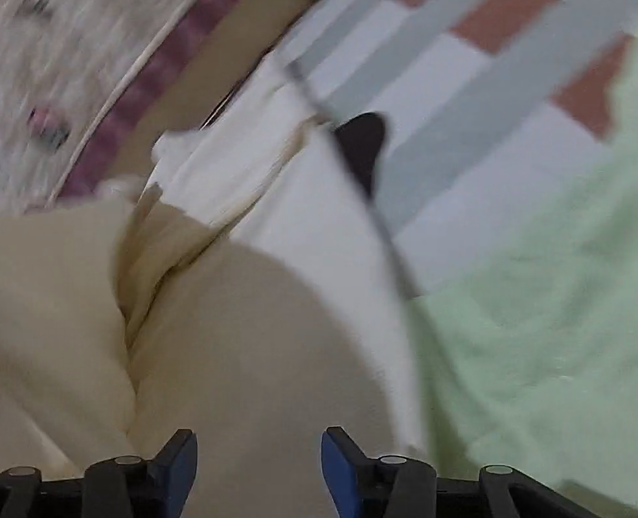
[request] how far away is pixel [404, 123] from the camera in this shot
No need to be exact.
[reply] 0.33 meters
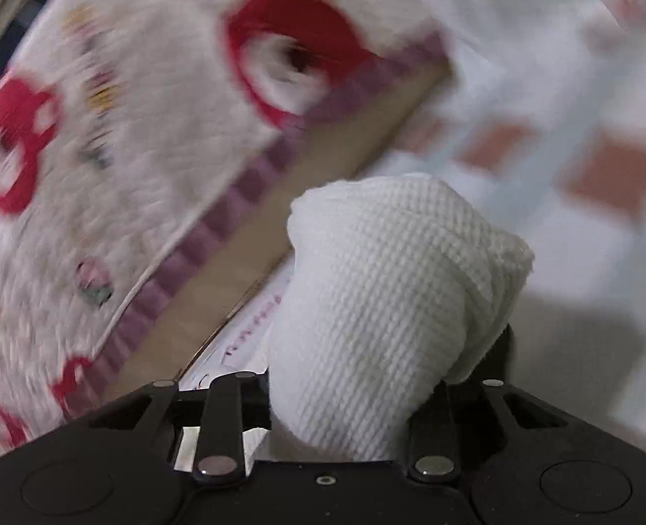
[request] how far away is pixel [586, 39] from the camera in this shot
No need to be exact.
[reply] 0.26 meters
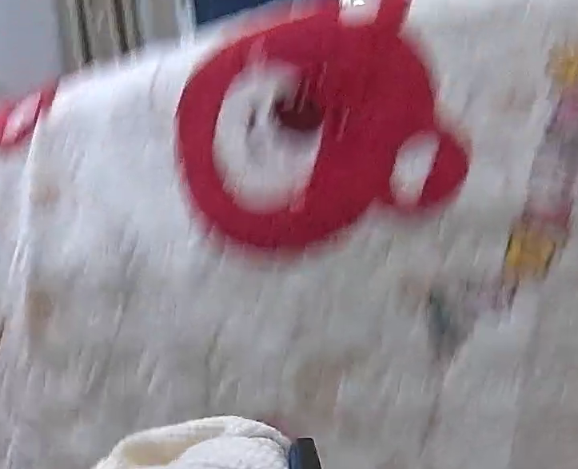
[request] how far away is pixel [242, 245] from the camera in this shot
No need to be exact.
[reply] 0.48 meters
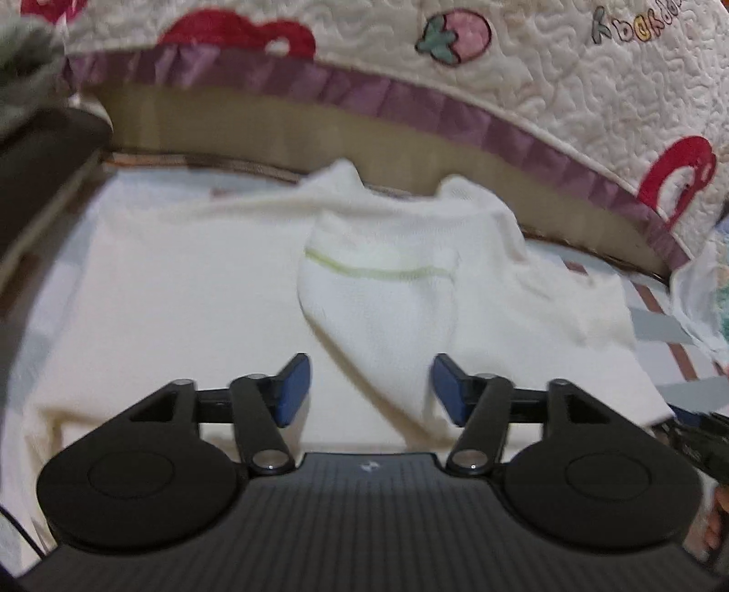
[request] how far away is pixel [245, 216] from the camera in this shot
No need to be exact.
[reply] 0.27 meters
